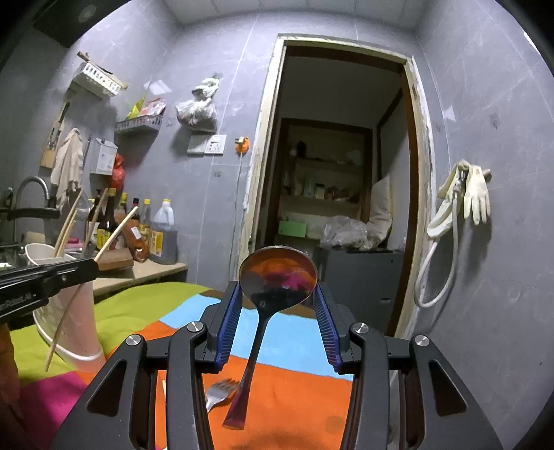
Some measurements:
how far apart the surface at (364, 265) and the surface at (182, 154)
3.5 ft
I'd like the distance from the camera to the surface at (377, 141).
5.9 ft
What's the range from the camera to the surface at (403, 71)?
2.5 ft
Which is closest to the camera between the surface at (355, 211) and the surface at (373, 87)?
the surface at (373, 87)
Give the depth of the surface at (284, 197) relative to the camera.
6.8 ft
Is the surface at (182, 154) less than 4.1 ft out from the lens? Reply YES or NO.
YES
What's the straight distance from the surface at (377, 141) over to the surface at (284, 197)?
3.6 ft
